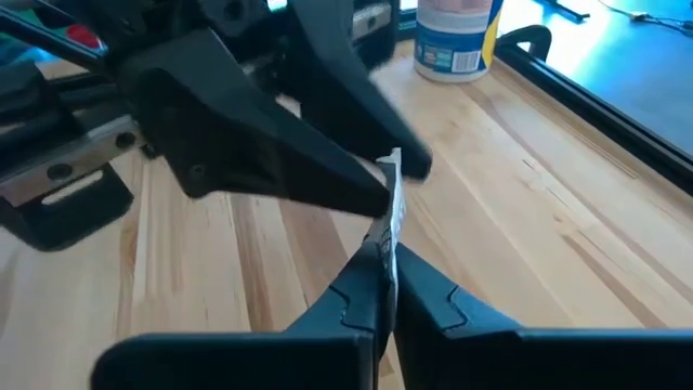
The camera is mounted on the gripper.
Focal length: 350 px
(1) So how far away from us is the spot at pixel (262,62) in this picture?
Solution: 5.6 inches.
(2) checking depth order, the spot at pixel (253,107) or the spot at pixel (615,151) nearer the camera?
Solution: The spot at pixel (253,107).
(3) What's the distance to the spot at pixel (617,81) from the camera position?
Solution: 79.9 inches.
(4) Give me the range from the camera to the spot at pixel (524,185).
Solution: 13.5 inches.
(5) Does the spot at pixel (590,161) lie farther from the camera than the spot at pixel (280,252)?
Solution: Yes.
(6) What distance separates the spot at pixel (253,107) from the spot at pixel (590,161)?
Solution: 14.8 inches.
(7) Please compute the straight-line distance between the spot at pixel (617,81) and the spot at pixel (615,151).
Solution: 85.7 inches.
